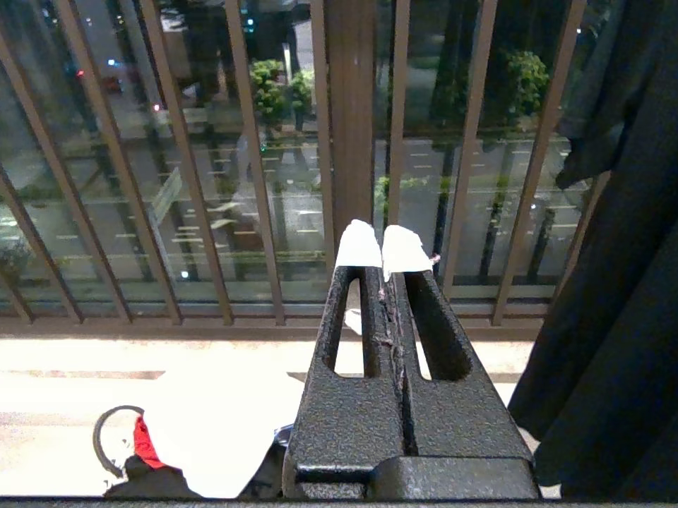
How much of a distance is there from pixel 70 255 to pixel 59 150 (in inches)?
10.98

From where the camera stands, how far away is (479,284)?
40.58 inches

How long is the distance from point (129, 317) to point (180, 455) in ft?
1.509

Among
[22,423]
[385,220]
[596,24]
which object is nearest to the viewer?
[596,24]

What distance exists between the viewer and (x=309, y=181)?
87.7cm

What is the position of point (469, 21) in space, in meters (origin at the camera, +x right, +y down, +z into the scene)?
(0.191, -0.342, 0.673)

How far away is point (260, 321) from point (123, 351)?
350mm

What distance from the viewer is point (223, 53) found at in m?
0.725

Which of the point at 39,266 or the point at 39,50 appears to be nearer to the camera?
the point at 39,50

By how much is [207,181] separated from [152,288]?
0.357 meters

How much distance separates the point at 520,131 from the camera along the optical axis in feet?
2.563

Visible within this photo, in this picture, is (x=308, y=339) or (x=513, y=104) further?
(x=308, y=339)

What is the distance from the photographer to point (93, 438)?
0.845 metres

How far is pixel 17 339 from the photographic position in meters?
1.170

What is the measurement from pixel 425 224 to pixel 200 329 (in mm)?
599

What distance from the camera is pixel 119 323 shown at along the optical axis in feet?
3.752

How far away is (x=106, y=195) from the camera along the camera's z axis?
909mm

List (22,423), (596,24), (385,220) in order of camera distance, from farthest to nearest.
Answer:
(22,423) → (385,220) → (596,24)

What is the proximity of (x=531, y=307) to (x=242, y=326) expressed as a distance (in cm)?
68.6

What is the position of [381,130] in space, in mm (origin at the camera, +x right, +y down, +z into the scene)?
(73, -214, 797)

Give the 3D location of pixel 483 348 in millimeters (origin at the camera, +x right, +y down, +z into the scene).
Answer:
(343, 225, 1089)

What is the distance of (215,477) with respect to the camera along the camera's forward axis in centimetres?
78.1
